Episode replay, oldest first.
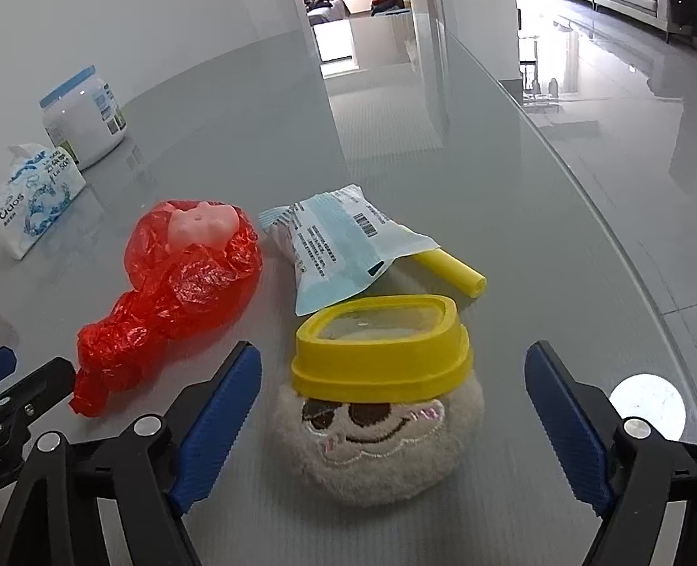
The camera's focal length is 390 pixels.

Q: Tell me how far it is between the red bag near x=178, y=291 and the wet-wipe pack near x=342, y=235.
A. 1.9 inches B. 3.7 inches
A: B.
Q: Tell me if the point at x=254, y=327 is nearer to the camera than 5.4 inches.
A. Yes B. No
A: B.
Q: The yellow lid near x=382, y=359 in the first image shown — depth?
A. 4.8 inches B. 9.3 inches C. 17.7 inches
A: A.
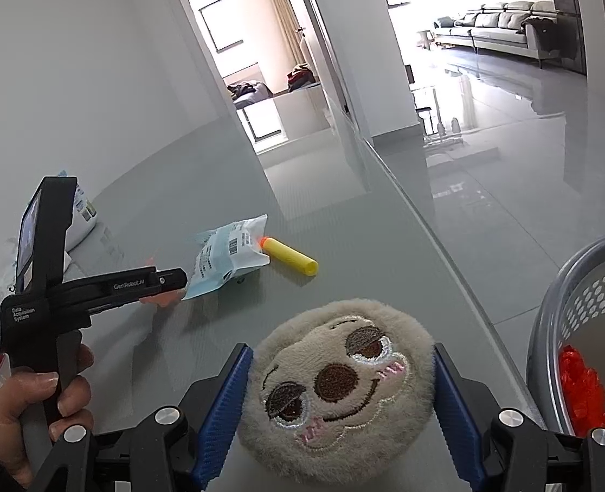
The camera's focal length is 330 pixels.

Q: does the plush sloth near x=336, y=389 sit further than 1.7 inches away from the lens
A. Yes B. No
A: A.
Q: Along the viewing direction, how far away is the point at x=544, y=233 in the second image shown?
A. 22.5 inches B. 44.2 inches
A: B.
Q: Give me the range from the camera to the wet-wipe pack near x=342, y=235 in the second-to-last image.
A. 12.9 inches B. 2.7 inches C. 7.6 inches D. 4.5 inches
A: C.
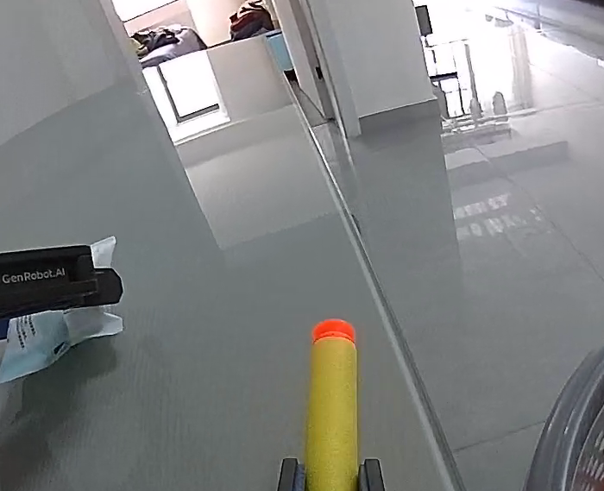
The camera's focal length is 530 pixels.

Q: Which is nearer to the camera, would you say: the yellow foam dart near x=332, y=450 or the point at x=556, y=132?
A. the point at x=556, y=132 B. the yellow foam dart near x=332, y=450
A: B.
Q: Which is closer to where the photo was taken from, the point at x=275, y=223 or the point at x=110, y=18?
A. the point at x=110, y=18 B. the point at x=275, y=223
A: B.
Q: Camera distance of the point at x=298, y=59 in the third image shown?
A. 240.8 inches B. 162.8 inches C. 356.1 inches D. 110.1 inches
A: D.
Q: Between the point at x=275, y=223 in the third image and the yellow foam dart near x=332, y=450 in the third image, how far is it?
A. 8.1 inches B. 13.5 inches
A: A.
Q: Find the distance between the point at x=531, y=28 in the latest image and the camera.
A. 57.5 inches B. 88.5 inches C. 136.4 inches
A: C.
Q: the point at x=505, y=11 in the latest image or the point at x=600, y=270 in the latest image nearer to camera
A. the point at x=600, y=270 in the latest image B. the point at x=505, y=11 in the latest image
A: A.
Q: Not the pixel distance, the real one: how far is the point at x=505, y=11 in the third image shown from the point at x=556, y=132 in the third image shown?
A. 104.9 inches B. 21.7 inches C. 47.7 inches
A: A.
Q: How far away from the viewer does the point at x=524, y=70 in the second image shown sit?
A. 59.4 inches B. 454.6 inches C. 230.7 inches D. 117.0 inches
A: D.
